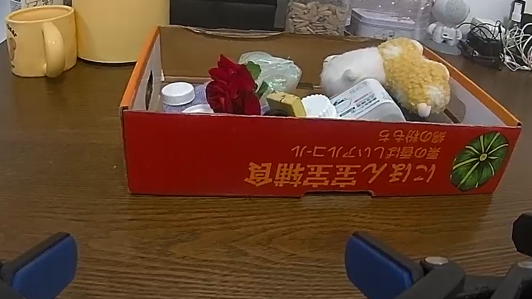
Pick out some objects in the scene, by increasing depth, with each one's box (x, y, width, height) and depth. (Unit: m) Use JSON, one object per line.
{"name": "red cardboard box", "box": [121, 26, 400, 171], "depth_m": 0.291}
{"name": "red rose", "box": [206, 55, 55, 61], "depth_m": 0.308}
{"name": "plush toy", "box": [321, 38, 130, 80], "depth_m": 0.360}
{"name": "yellow mug", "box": [6, 6, 71, 72], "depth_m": 0.480}

